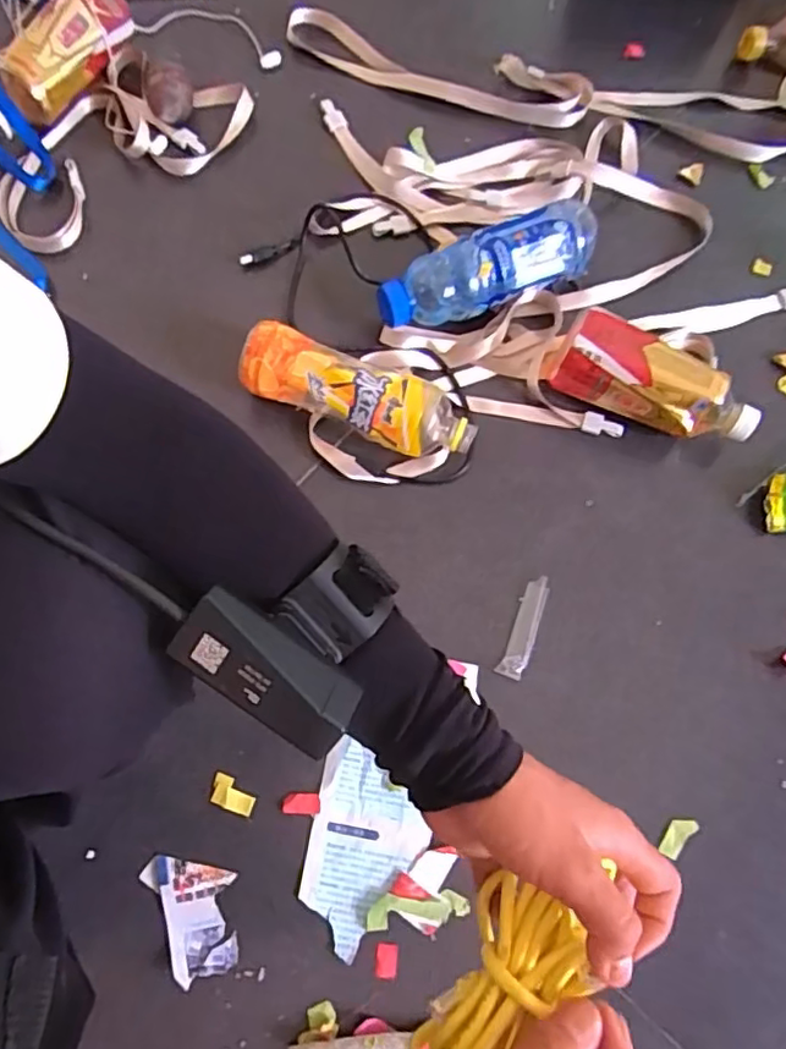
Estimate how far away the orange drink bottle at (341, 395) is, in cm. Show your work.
Endpoints: (244, 343), (469, 437)
Physical size ≈ 21.9 cm
Size in the image = √((469 - 244)² + (437 - 343)²) = 244 px
Focal length ≈ 690 px
Depth = focal length × physical size / size in the image = 690 × 21.9 / 244 = 61.9 cm
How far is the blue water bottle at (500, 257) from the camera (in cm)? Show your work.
Endpoints: (380, 316), (597, 230)
Physical size ≈ 22.0 cm
Size in the image = √((597 - 380)² + (316 - 230)²) = 233 px
Depth = focal length × physical size / size in the image = 690 × 22.0 / 233 = 65.2 cm
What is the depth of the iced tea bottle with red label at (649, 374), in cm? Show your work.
Endpoints: (555, 340), (753, 433)
Physical size ≈ 19.7 cm
Size in the image = √((753 - 555)² + (433 - 340)²) = 219 px
Depth = focal length × physical size / size in the image = 690 × 19.7 / 219 = 62.1 cm
